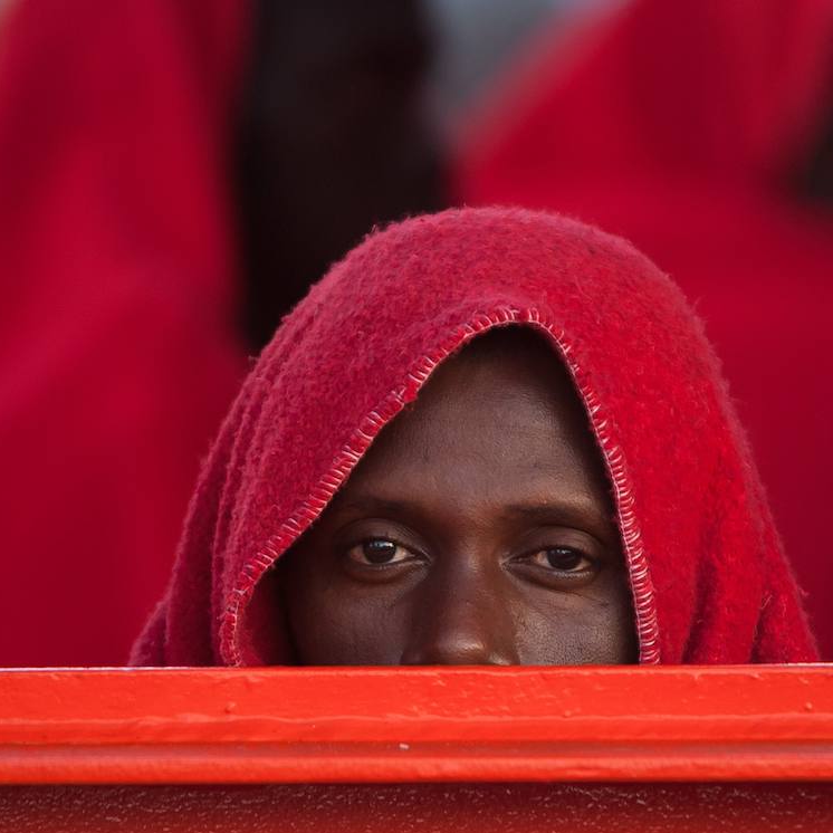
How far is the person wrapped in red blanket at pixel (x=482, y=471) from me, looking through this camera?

111.9 centimetres.

